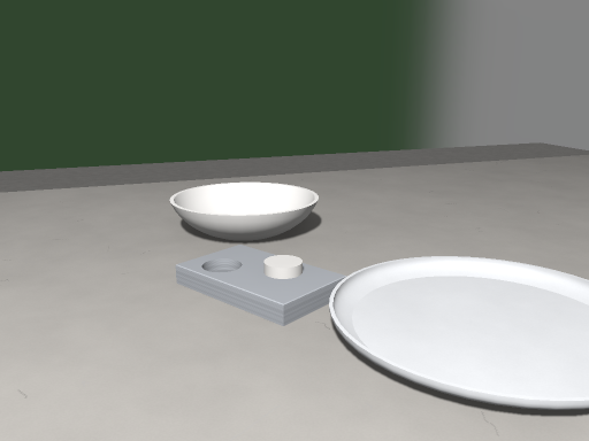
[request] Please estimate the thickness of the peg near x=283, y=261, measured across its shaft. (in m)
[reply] About 0.023 m.
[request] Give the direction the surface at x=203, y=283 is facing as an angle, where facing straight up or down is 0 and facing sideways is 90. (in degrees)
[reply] About 90 deg.
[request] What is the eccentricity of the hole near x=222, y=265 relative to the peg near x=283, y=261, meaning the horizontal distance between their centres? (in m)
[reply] About 0.039 m.
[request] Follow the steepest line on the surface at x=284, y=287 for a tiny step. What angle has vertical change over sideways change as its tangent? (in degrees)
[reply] About 0 deg.
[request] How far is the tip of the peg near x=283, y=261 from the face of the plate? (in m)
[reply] About 0.007 m.
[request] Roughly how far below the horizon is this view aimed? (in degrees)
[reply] About 15 deg.
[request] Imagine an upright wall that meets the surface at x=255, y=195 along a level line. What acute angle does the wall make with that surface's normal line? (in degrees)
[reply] About 52 deg.
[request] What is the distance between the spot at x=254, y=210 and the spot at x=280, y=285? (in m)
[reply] About 0.187 m.
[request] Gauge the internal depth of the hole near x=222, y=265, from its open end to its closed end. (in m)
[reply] About 0.007 m.
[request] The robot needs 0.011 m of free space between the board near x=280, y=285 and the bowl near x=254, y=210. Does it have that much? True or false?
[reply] True.
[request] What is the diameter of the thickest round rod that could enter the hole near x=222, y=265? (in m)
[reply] About 0.024 m.
